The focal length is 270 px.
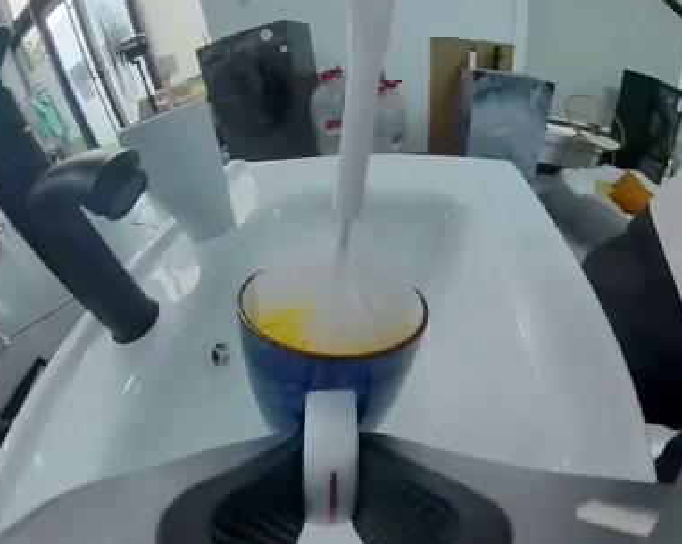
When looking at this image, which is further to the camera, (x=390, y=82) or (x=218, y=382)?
(x=390, y=82)

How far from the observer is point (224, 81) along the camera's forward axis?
1398 mm

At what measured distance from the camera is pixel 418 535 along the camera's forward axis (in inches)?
2.22

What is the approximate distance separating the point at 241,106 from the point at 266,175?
1.546 m

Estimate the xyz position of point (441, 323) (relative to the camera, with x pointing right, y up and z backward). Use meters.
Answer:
(0.070, -0.035, -0.178)

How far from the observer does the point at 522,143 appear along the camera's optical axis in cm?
152.4

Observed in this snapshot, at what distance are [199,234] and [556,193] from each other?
2.119 metres

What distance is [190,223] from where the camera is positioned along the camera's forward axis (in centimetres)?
23.3

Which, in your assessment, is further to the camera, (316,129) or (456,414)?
(316,129)

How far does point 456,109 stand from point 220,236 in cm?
215.0

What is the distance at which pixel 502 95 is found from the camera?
4.453ft

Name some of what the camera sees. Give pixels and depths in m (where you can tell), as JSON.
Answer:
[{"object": "blue cup", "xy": [334, 359]}, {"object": "white table", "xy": [531, 352], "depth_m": 0.142}]

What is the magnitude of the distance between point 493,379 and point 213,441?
0.162m

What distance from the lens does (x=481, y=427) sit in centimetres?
11.8

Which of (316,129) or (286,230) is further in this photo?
(316,129)

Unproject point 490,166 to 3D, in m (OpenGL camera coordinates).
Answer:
(0.191, 0.138, -0.320)

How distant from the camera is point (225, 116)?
1548 mm

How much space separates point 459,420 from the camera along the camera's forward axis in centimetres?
12.3
